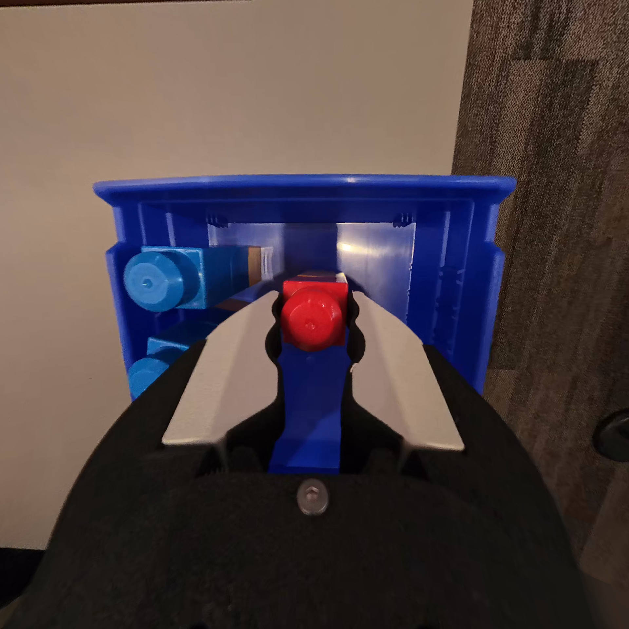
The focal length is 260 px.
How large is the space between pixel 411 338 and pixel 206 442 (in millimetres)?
73

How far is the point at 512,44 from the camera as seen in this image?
0.775 m

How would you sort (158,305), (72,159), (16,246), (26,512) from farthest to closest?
1. (26,512)
2. (16,246)
3. (72,159)
4. (158,305)

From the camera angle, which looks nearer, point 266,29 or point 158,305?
point 158,305

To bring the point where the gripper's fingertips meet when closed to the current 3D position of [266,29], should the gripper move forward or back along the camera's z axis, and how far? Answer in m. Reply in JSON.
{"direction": "forward", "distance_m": 0.056}

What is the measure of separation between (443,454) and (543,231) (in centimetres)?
117.3

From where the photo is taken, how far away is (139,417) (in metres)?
0.067

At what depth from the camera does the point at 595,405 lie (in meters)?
1.060

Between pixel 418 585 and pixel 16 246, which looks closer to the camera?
pixel 418 585

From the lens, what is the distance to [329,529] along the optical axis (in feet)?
0.148

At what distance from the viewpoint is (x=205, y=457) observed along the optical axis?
59mm

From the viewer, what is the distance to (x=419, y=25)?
194 mm

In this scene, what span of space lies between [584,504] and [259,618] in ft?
6.111

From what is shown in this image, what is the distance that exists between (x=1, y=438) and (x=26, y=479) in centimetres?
6.1

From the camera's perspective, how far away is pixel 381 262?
0.237 meters

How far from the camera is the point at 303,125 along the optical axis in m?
0.214

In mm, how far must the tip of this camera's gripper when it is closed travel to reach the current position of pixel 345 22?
215

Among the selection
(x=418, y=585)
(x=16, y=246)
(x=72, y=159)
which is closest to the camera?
(x=418, y=585)

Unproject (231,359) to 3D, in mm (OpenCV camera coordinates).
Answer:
(-27, 15, 85)

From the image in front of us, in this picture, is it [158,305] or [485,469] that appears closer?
[485,469]

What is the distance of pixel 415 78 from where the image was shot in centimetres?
20.3

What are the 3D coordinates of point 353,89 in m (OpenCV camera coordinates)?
(0.031, -0.176, 0.206)

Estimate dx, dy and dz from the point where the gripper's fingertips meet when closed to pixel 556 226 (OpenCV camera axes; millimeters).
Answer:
(823, -291, 753)

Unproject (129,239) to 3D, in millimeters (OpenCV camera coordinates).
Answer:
(-109, -44, 155)

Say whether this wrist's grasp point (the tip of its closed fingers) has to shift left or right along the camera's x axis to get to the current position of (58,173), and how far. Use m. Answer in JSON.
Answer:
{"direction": "left", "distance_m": 0.226}

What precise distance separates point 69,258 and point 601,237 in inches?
54.66

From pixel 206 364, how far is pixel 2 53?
1.108ft
